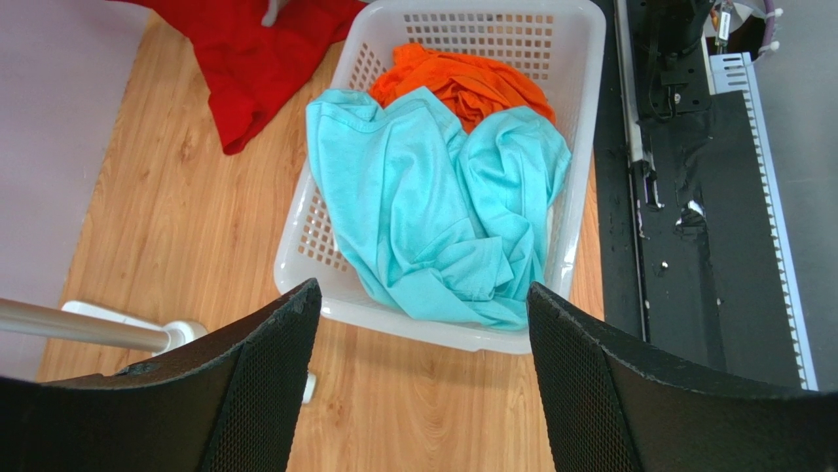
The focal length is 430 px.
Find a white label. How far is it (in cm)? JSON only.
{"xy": [725, 38], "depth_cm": 47.5}
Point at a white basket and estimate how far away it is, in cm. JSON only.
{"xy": [542, 35], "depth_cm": 45.4}
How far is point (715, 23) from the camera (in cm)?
48.0
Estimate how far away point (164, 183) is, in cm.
60.4
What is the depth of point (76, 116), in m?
0.611
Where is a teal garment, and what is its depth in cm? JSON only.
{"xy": [440, 194], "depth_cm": 38.5}
